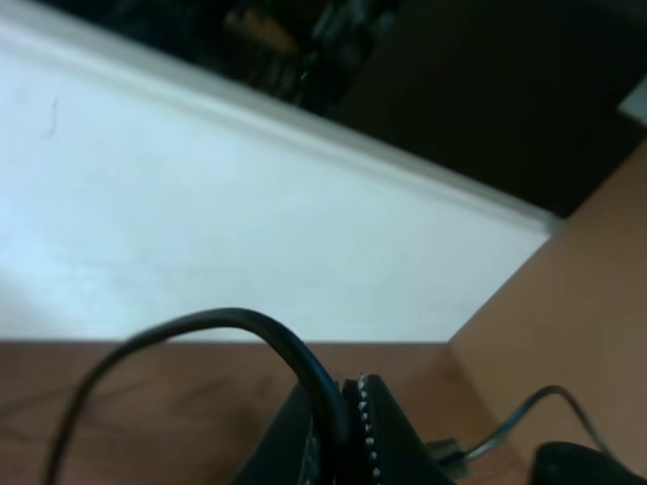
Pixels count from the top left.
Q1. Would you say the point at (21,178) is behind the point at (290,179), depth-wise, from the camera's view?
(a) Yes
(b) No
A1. (b) No

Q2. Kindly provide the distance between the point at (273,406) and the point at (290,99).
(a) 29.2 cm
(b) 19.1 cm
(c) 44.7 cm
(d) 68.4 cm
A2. (c) 44.7 cm

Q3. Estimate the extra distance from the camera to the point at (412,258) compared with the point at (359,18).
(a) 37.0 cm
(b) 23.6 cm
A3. (b) 23.6 cm

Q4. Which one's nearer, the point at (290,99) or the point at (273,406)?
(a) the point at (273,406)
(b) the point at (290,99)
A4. (b) the point at (290,99)

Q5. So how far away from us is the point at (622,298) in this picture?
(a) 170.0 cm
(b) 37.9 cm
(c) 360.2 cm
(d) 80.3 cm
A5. (d) 80.3 cm

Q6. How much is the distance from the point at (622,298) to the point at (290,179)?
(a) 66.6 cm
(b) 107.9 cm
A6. (a) 66.6 cm

